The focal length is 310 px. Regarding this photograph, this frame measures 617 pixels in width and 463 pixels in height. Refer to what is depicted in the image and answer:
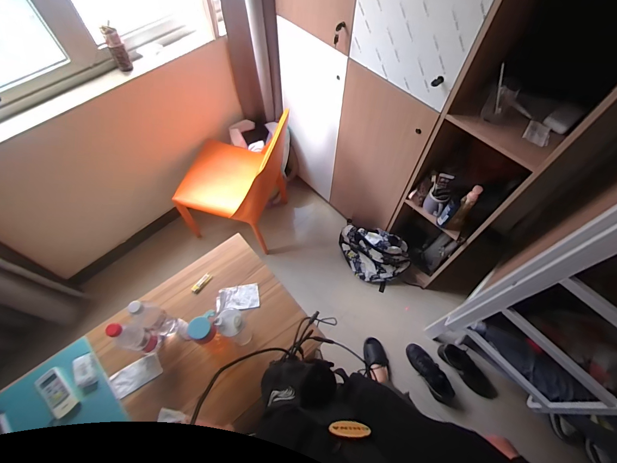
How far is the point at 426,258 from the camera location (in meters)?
1.813

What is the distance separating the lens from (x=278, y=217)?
7.303 ft

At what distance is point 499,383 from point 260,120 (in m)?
1.949

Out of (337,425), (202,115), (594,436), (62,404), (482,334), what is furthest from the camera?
(202,115)

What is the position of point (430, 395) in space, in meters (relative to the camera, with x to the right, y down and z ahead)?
(0.647, 0.870, 1.641)

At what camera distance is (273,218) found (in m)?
2.215

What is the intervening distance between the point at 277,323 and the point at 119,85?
1.302m

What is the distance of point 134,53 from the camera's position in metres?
1.344

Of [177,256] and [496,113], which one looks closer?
[496,113]

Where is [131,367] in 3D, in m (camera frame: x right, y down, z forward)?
(-0.523, 0.403, 0.911)

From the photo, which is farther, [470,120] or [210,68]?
[210,68]

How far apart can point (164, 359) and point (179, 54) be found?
4.572 ft

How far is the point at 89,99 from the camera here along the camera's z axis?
1388 mm

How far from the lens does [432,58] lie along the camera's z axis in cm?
95.8

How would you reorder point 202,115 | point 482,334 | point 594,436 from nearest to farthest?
1. point 482,334
2. point 594,436
3. point 202,115

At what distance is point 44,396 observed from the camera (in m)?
0.839

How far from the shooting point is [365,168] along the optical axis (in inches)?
64.31

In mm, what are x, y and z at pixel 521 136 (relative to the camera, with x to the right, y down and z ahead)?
(691, -306, 1000)

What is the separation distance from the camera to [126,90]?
1.478 metres

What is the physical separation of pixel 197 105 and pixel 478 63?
1547mm

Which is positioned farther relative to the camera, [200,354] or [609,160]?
[609,160]

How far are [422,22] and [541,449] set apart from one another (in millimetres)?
1937

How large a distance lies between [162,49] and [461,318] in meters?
1.770
